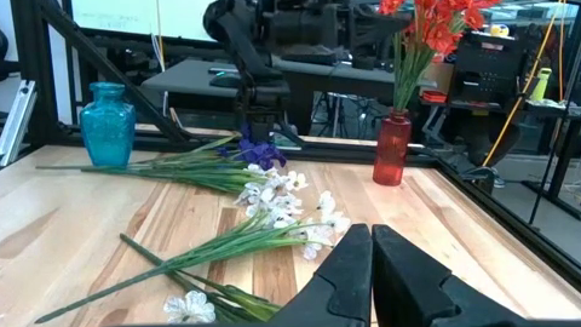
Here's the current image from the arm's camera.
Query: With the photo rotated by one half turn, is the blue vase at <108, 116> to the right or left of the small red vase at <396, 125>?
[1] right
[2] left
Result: [1] right
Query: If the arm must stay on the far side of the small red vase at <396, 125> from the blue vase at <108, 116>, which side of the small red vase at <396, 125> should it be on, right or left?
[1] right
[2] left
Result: [1] right
